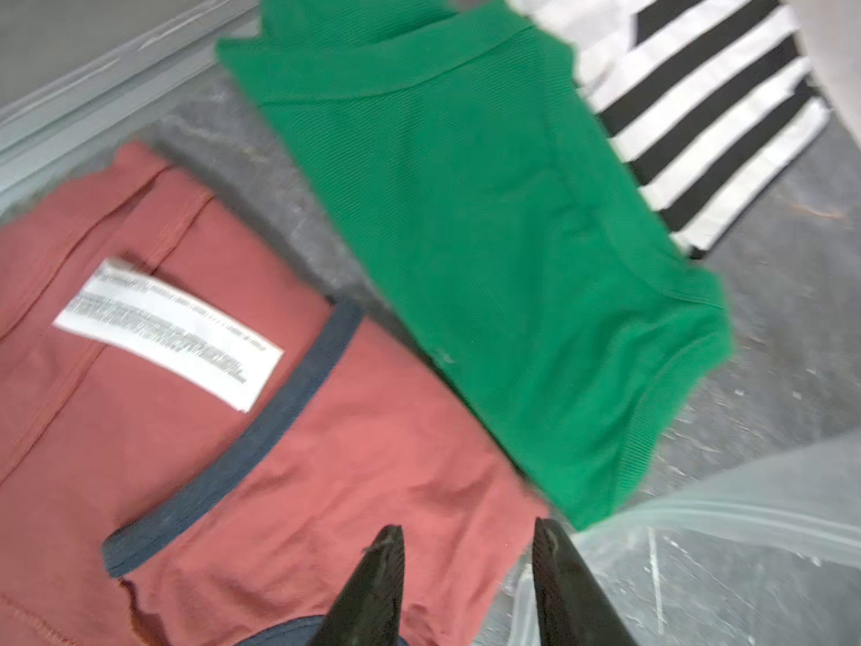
To point straight at the cloth @ (x=433, y=121), the robot's hand shifts in its camera picture up.
Depth aside, aligning with the label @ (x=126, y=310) needs a move of 15.4cm to the left and 1.9cm up.
The move that takes the tool tip to the thin-striped garment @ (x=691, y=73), in its own frame, is 17.2cm to the right, 12.4cm up and 29.0cm forward.
The z-distance from the camera to the cloth @ (x=433, y=121) is 22.9cm.
